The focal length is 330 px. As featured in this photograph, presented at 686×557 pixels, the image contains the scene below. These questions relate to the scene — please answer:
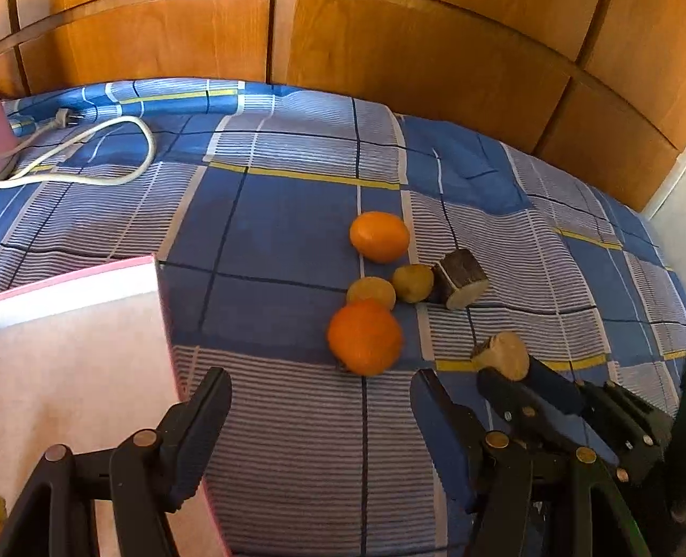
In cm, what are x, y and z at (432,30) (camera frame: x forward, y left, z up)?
(28.4, -10.7, 28.1)

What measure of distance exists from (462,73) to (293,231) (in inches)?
11.83

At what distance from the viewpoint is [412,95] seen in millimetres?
353

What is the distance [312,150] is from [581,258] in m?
0.302

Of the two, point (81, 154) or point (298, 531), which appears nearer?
point (298, 531)

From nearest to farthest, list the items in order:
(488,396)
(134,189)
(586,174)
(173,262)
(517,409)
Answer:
(517,409) → (488,396) → (173,262) → (134,189) → (586,174)

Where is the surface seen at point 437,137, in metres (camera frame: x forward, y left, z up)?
(0.329, -0.106, 0.155)

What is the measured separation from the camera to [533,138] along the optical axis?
393 millimetres

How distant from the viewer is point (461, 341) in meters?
0.202

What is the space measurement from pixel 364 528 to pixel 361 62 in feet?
1.366

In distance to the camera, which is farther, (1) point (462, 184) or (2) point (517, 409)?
(1) point (462, 184)

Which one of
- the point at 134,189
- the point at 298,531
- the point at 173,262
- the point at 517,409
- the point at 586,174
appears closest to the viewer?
the point at 298,531

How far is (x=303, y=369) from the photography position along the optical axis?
17.1cm

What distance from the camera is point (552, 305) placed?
0.775 ft

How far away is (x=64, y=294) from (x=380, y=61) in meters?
0.376

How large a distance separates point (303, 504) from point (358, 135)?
29.7cm

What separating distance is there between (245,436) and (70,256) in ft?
0.578

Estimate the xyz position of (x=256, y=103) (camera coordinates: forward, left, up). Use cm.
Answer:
(33.0, 9.6, 20.2)

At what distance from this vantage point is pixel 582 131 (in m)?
0.368

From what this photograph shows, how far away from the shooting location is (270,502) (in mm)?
124

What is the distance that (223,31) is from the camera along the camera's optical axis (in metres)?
0.271

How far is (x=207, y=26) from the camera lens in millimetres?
262

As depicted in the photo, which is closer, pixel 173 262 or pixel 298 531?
pixel 298 531
